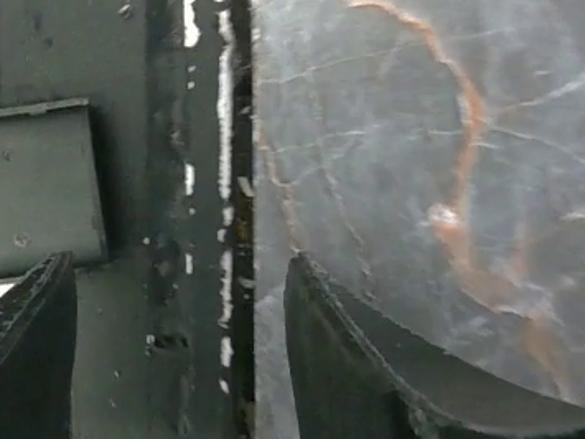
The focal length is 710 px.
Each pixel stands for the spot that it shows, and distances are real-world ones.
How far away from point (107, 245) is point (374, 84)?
0.072 metres

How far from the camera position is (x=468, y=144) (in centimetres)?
16.5

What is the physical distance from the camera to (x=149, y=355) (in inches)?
6.68

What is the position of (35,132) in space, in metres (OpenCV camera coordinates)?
(-0.061, -0.020, 0.161)

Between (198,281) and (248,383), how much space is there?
0.027 m

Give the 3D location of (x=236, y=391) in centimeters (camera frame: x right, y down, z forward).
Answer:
(-1.4, 4.1, 17.1)

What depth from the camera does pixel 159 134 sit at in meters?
0.163

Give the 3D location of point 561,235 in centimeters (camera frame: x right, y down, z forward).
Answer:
(5.8, 0.3, 16.7)

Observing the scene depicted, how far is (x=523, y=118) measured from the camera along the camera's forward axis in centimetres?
16.4

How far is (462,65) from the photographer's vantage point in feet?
0.533

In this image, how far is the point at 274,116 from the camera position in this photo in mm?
164

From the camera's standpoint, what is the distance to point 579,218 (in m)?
0.167

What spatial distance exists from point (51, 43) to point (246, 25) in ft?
0.151

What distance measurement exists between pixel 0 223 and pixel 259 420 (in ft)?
0.255

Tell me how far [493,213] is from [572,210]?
1.7 centimetres

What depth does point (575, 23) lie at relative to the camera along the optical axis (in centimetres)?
16.2

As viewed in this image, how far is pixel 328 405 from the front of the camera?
0.103m
